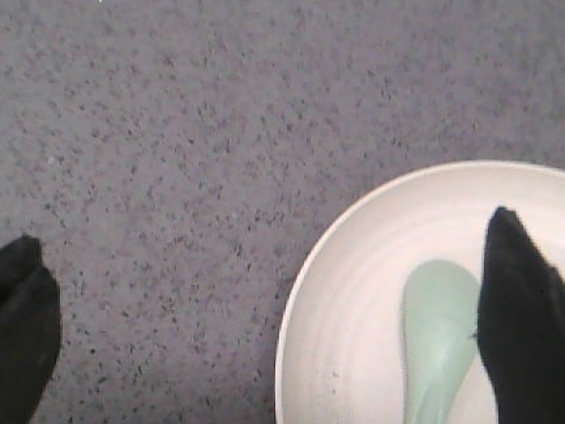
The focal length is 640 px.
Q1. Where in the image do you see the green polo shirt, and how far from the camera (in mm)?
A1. I can't see the green polo shirt here.

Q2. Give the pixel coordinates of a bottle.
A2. I don't see a bottle.

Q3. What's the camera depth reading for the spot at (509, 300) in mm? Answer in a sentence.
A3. It's roughly 101 mm from the lens.

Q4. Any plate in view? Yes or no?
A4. yes

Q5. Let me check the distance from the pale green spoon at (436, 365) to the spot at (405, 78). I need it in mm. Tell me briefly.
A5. Straight line: 181 mm.

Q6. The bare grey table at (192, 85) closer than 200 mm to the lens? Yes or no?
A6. no

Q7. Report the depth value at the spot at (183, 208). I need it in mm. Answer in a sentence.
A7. It's 325 mm away.

